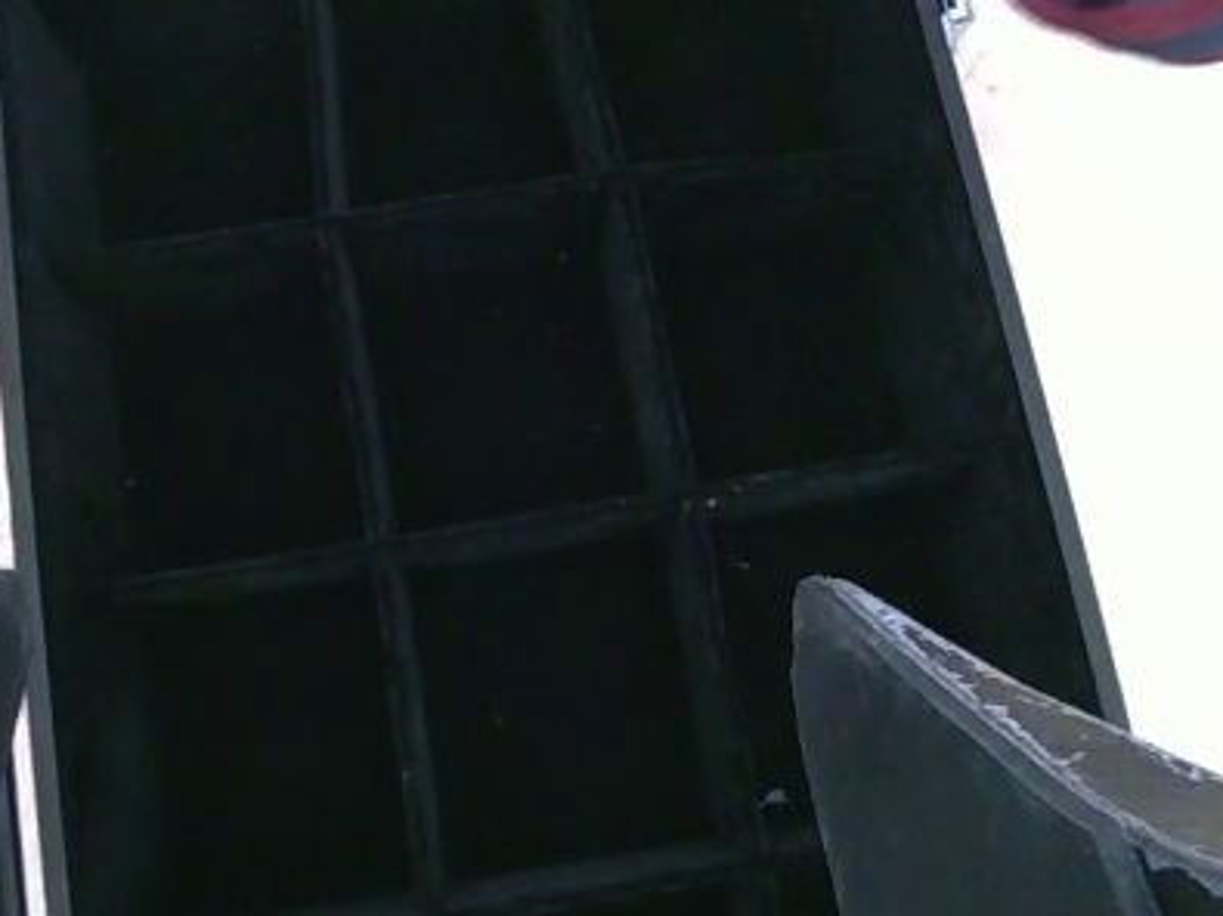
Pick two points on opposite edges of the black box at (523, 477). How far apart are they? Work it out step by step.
Physical span ≈ 23.7 cm
Opposite edges: (20, 522), (1044, 432)
Apparent span = sqrt((1044 - 20)^2 + (522 - 432)^2) = 1028 px
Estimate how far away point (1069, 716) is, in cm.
10.0
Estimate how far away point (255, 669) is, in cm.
34.3
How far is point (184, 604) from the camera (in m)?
0.340
